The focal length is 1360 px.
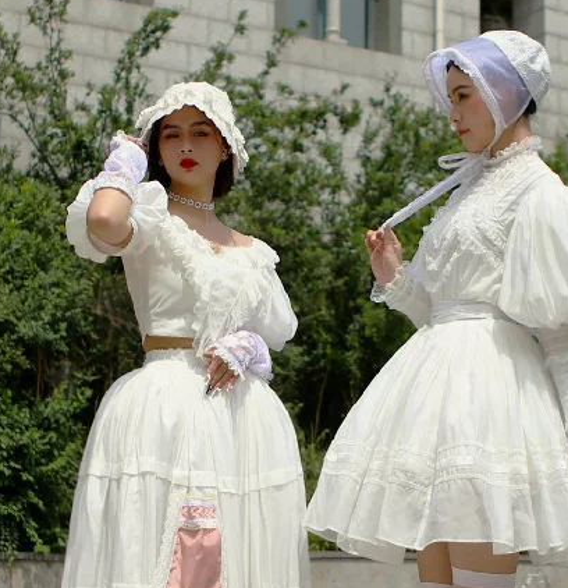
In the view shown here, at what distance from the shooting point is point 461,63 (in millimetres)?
3818

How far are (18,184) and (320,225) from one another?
3222mm

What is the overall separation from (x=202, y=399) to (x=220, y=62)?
10293 millimetres

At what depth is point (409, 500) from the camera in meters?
3.51

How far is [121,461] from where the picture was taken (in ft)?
12.1

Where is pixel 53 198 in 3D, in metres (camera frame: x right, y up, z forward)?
(-2.07, 0.86, 12.25)

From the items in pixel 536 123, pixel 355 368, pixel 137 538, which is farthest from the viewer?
pixel 536 123

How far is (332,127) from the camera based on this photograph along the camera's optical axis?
1573cm

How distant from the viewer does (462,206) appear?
391cm

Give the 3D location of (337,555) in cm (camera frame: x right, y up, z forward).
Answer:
(43, -209, 1086)

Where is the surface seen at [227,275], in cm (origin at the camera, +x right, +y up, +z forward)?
(-16, 5, 397)

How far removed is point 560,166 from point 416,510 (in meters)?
12.7

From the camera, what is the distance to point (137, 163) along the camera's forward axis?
12.7 feet

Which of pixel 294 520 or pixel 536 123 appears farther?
pixel 536 123

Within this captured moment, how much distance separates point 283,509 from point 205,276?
0.70 m

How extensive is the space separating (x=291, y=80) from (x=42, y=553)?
7461mm

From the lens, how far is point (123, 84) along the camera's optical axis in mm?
13871

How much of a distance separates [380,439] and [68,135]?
393 inches

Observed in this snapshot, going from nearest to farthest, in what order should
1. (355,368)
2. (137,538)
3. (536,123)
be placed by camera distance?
(137,538), (355,368), (536,123)

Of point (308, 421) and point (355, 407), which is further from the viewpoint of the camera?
point (308, 421)

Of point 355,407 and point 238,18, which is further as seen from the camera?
point 238,18

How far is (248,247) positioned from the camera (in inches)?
165

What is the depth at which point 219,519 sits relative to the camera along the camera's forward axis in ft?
12.0
